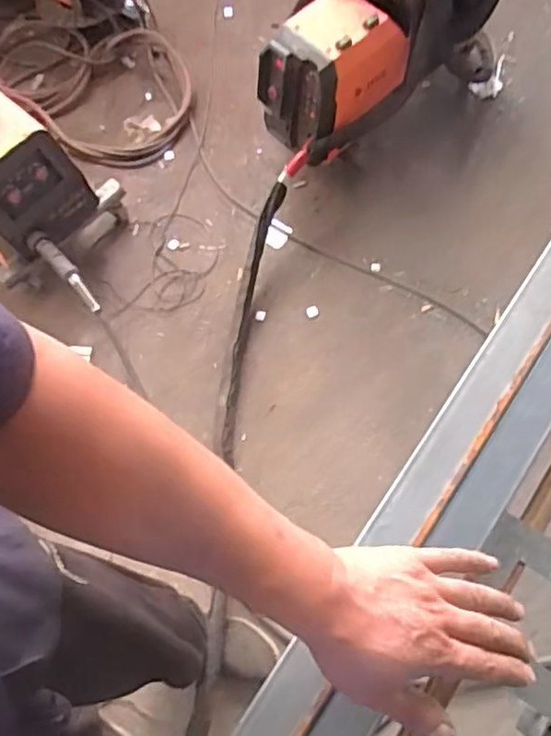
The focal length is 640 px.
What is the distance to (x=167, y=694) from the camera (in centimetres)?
126.4

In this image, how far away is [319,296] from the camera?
1.654 m

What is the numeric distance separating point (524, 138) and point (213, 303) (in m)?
1.045

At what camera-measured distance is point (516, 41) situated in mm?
2053

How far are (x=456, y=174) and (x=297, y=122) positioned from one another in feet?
1.472

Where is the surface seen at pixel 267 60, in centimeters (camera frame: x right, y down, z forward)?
(-1.4, -75.2, 158.8)

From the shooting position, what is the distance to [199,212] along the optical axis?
1.821m

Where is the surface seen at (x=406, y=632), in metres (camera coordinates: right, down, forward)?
(0.087, 0.173, 0.415)

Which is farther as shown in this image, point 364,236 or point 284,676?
point 364,236

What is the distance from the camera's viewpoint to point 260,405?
1.499m

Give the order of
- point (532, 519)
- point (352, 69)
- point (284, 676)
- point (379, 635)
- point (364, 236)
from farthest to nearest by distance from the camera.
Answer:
point (364, 236)
point (352, 69)
point (532, 519)
point (284, 676)
point (379, 635)

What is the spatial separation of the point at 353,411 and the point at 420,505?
0.962m

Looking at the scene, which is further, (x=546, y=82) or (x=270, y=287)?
(x=546, y=82)

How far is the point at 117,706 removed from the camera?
1.276 m

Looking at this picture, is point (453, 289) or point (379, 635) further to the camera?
point (453, 289)

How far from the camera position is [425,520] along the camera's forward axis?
1.695 ft

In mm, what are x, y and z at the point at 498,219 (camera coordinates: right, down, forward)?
(584, -386, 1646)

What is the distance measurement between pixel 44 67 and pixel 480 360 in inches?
79.57

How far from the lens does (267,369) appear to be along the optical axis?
1572 mm

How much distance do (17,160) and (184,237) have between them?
0.446 metres

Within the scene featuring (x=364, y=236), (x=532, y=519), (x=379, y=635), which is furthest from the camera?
(x=364, y=236)

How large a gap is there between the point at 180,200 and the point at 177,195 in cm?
2.3

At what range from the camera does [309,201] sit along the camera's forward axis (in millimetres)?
1793
